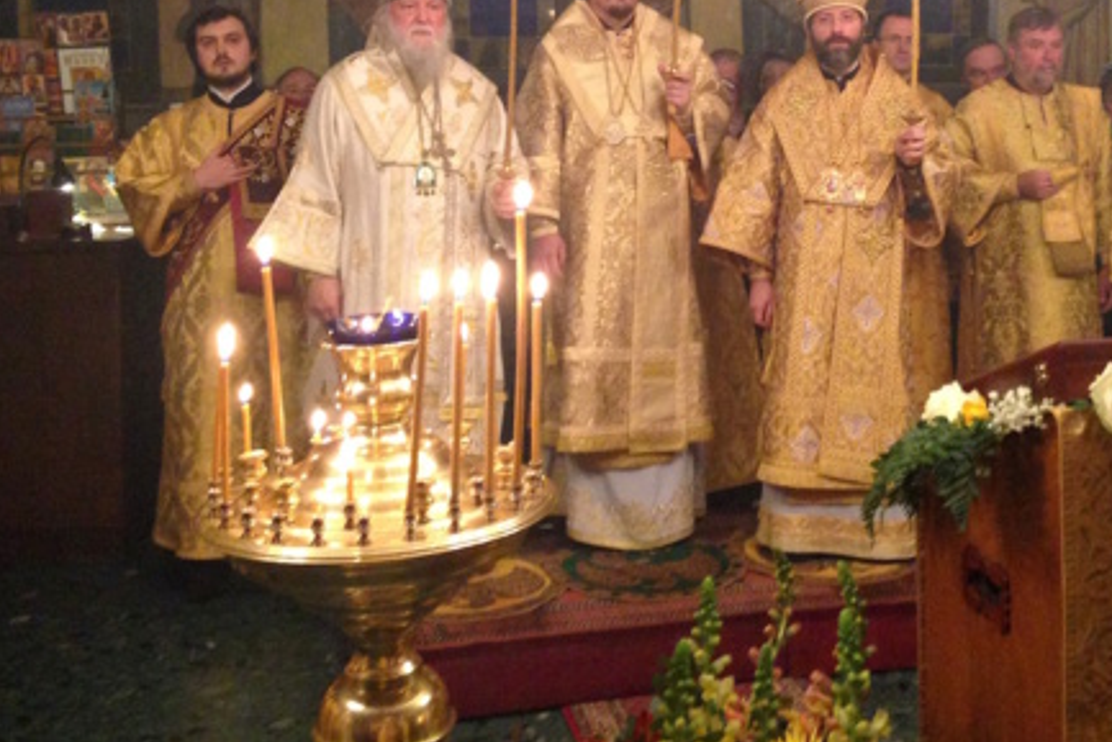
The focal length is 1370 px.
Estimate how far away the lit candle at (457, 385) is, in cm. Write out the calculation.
Edge pixels: (460, 271), (456, 529)
Physical size ~ 38.7 cm
Size in the image = sqrt((460 - 456)**2 + (529 - 271)**2) = 258 px
Depth = focal length * physical size / size in the image = 1370 * 38.7 / 258 = 205.5 cm
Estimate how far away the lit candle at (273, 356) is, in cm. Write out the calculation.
Edge pixels: (261, 235), (280, 452)
Physical size ~ 36.7 cm
Size in the image = sqrt((280 - 261)**2 + (452 - 235)**2) = 218 px
Depth = focal length * physical size / size in the image = 1370 * 36.7 / 218 = 230.6 cm
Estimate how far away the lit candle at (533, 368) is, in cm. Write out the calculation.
Edge pixels: (535, 270), (527, 463)
Physical size ~ 32.5 cm
Size in the image = sqrt((535 - 527)**2 + (463 - 270)**2) = 193 px
Depth = focal length * physical size / size in the image = 1370 * 32.5 / 193 = 230.7 cm
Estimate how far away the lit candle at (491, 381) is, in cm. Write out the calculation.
Edge pixels: (489, 260), (489, 503)
Physical size ~ 38.8 cm
Size in the image = 503 - 260 = 243 px
Depth = focal length * physical size / size in the image = 1370 * 38.8 / 243 = 218.7 cm
